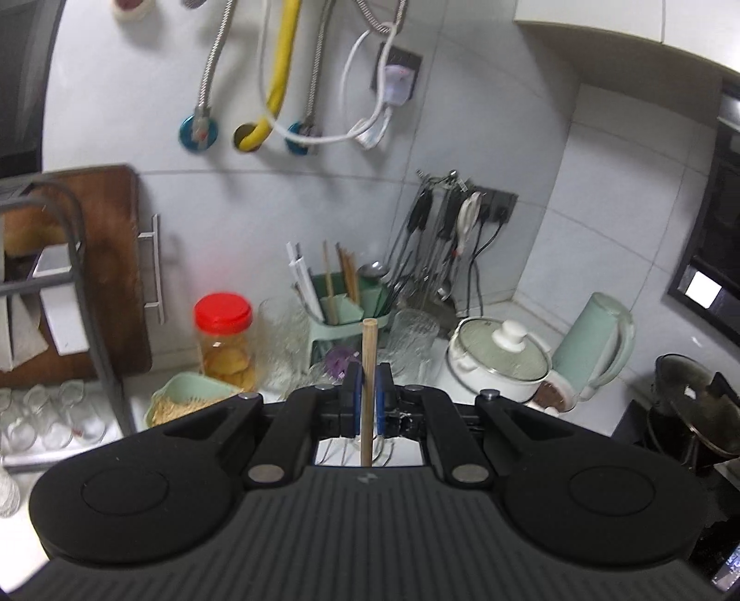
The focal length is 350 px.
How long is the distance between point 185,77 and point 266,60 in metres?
0.11

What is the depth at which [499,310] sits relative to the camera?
1.07 metres

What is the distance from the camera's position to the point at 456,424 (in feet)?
0.27

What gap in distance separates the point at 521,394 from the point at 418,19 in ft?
2.13

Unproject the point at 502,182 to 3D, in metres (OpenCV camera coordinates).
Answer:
(0.345, -0.279, 0.818)

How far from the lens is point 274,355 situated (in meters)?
0.53

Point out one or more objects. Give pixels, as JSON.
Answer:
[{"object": "wooden chopstick", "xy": [370, 340]}]

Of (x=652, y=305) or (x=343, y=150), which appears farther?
(x=652, y=305)

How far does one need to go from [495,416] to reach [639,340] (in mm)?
1066

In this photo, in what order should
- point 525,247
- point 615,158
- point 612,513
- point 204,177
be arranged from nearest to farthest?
point 612,513
point 204,177
point 615,158
point 525,247

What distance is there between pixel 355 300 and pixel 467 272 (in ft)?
1.45

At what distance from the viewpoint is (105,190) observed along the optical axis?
13.01 inches

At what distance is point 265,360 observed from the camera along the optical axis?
545 mm

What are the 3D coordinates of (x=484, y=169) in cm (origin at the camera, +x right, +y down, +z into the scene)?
(27.2, -28.7, 75.2)

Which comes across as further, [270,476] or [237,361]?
[237,361]

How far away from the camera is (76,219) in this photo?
272 mm

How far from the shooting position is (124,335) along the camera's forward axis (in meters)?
0.38

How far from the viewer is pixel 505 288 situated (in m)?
1.09
